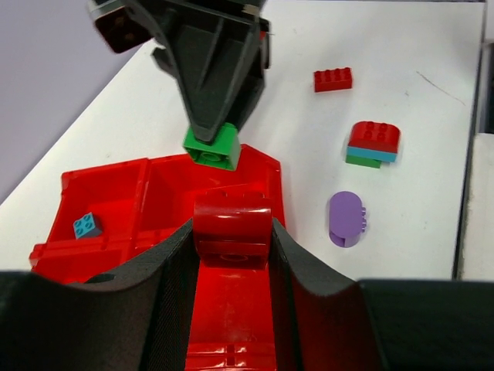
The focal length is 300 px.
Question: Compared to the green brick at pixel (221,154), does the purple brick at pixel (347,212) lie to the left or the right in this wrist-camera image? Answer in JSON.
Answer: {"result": "right"}

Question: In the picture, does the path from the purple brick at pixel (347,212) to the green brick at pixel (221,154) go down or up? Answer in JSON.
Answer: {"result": "up"}

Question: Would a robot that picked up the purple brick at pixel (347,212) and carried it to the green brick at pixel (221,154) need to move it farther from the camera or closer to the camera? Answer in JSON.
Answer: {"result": "closer"}

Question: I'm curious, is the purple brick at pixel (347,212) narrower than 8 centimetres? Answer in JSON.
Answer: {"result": true}

